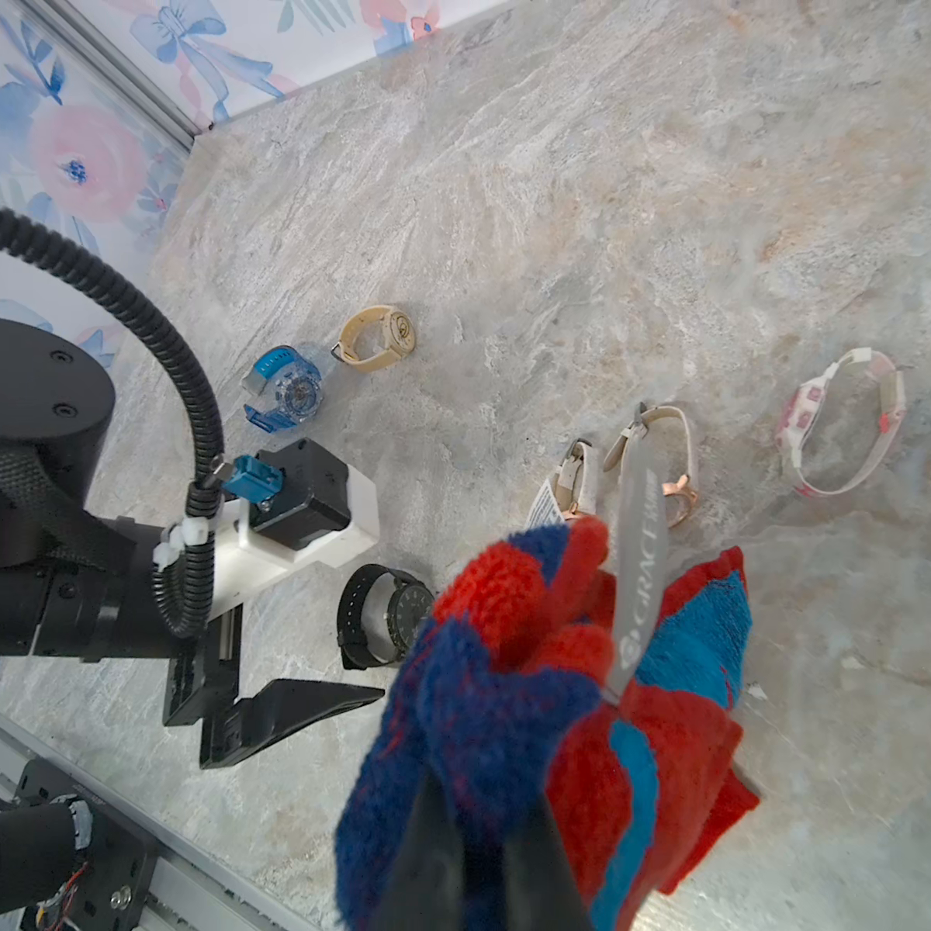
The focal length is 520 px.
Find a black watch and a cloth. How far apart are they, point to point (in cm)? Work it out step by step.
Black watch: at (408, 609), depth ~ 32.5 cm
Cloth: at (501, 715), depth ~ 7.3 cm
Gap across the image ~ 7.5 cm
Depth gap = 32.5 - 7.3 = 25.2 cm
Straight-line distance = sqrt(gap across the image**2 + depth gap**2) = sqrt(7.5**2 + 25.2**2) = 26.3 cm
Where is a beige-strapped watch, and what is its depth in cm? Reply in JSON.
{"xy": [387, 315], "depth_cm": 40.3}
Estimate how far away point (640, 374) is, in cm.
32.7
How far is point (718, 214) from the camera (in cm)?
33.5
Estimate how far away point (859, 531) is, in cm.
25.2
